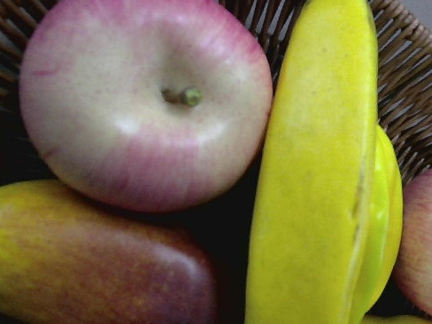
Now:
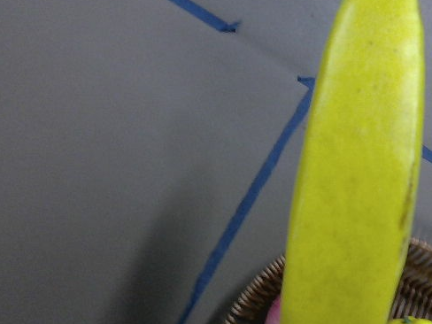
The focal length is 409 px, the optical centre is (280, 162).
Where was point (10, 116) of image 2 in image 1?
out of view
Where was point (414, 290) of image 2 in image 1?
hidden
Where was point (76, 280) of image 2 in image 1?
out of view
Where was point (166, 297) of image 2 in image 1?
out of view
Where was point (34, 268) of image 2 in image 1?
out of view
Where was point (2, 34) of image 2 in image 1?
out of view
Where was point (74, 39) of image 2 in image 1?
out of view
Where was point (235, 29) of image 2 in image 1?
out of view
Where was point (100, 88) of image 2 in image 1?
out of view
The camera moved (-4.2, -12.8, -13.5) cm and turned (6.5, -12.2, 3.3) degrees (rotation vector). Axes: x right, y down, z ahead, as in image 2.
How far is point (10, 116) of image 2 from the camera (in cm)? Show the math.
In image 1: out of view, so can't triangulate
Estimated depth ≈ 32.6 cm
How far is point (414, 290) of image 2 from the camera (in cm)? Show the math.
In image 1: hidden, so can't triangulate
Estimated depth ≈ 33.4 cm
